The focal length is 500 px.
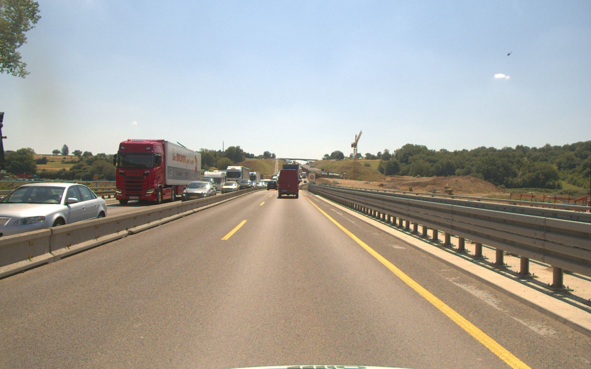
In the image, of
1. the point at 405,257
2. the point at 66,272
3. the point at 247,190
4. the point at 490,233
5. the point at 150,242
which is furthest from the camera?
the point at 247,190

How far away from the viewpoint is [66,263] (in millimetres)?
9241

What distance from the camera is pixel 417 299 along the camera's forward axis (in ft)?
21.8

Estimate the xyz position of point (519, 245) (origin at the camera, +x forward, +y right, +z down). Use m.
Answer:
(8.03, 3.53, 0.99)

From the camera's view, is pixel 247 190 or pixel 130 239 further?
pixel 247 190

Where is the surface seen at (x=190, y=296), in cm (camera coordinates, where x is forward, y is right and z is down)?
(672, -149, 149)

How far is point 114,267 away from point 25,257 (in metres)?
1.42

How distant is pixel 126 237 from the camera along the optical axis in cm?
1341

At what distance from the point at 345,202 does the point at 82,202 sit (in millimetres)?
22496

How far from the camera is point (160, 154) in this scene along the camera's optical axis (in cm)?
3227

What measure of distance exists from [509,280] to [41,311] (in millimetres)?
6596

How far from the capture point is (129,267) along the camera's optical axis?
8.82 meters

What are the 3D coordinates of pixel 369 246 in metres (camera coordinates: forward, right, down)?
(12.24, 1.71, 1.54)

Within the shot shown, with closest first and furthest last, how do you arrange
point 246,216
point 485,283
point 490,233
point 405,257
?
point 485,283
point 490,233
point 405,257
point 246,216

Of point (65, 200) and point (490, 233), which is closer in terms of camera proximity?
point (490, 233)

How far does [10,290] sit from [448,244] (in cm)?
932

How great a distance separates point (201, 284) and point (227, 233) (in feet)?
24.5

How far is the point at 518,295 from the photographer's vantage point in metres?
6.91

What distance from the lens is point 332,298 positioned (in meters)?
6.62

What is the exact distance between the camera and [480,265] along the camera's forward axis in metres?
9.14

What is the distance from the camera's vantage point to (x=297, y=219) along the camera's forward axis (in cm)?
2081

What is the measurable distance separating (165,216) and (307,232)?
19.2 ft
